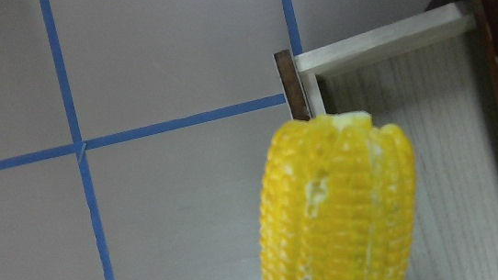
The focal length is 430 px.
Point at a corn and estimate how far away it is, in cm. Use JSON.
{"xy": [337, 195], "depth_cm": 11.7}
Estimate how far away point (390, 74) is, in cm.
29.0
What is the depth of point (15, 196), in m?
0.441
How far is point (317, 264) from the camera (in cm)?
12.2
